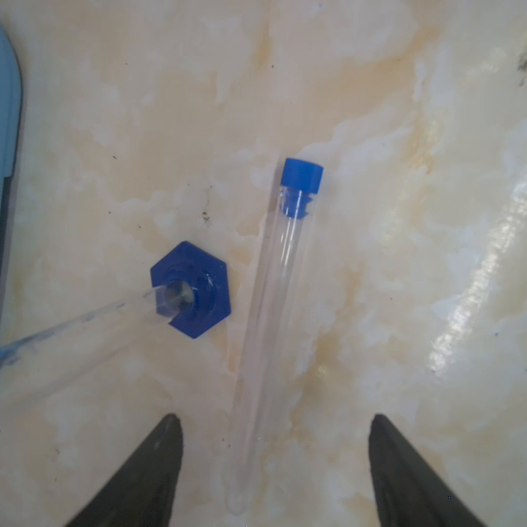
Prompt: A cursor meant for the test tube was placed on the blue-based cylinder @ (189, 290) by mistake. Which direction, as seen in this photo, corrects it: right or left?
Response: right

Prompt: Swiping on a touchscreen showing this image from the test tube straight over to the blue-based cylinder @ (189, 290), would the swipe go right or left?
Response: left

